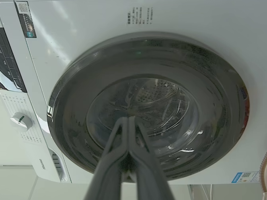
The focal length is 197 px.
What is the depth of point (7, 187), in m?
1.532
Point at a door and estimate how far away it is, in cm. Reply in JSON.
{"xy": [152, 106], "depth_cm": 53.7}
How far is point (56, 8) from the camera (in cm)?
35.0
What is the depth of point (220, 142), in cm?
50.5
